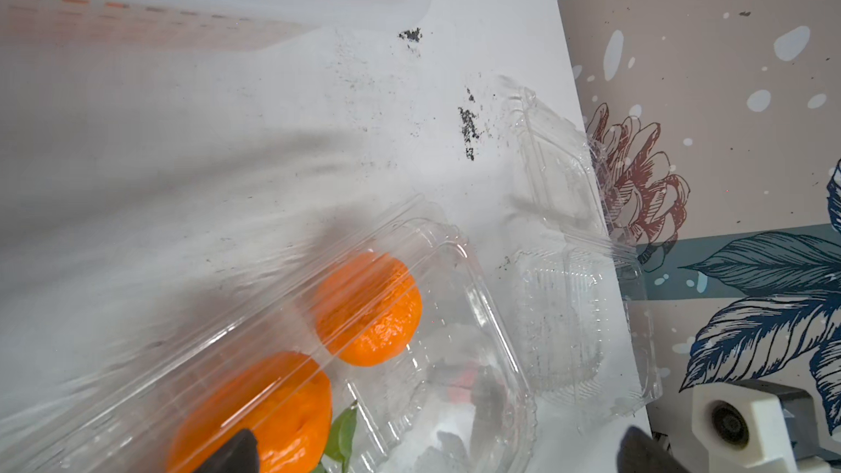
Does reaching the larger orange at (286, 417) mean moving the hand left or right?
left
Along the gripper's own up/down axis, how far is the container at (436, 456) from the gripper's pointing line in inches? Just the number. Positive means down.
6.5
